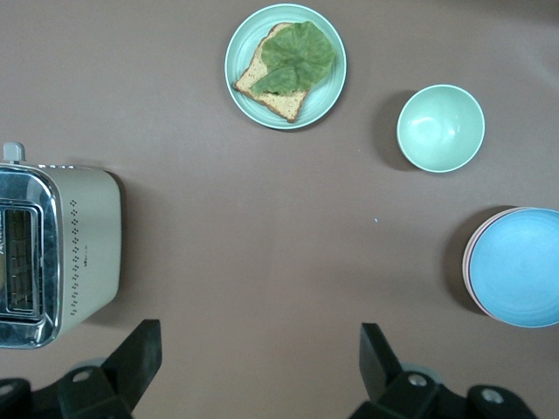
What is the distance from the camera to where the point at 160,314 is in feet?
2.06

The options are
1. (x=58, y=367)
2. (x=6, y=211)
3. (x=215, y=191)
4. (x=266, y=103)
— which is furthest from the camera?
(x=58, y=367)

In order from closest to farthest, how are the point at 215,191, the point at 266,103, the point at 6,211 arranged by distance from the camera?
the point at 6,211
the point at 266,103
the point at 215,191

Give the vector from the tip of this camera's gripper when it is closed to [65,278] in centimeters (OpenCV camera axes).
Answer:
(-28.7, 2.6, 29.5)

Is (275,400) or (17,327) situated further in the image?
(275,400)

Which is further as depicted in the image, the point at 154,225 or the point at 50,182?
the point at 154,225

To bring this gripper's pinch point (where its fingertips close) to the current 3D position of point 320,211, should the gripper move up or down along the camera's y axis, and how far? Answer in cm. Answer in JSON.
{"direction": "up", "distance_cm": 6.5}

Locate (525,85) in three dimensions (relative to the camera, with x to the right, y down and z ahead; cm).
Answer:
(40.8, -21.4, 56.3)

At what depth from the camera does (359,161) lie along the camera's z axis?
1.923 ft

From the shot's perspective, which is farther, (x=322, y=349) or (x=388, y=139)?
(x=322, y=349)

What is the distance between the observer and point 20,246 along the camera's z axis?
17.83 inches

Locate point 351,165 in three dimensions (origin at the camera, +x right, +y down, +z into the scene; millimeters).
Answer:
(120, -83, 587)

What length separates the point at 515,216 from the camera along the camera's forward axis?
563mm

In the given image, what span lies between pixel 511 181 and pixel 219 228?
515mm

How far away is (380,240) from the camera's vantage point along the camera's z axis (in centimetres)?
59.9

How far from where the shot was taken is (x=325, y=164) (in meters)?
0.59

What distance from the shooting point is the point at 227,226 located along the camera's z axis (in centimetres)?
60.6

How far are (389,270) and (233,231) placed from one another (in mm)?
286

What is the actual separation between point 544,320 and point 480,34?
492 mm

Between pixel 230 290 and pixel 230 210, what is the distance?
0.479ft

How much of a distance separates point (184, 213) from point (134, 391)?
19.75 inches

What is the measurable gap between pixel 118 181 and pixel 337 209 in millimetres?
395

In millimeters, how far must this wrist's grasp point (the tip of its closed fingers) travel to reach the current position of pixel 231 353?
514

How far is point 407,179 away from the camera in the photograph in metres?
0.59

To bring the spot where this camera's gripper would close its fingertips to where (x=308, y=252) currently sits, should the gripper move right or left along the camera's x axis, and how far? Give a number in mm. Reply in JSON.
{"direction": "right", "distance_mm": 58}

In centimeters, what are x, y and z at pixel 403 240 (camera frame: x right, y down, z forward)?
(21.4, 4.8, 59.7)

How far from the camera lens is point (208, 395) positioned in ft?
2.11
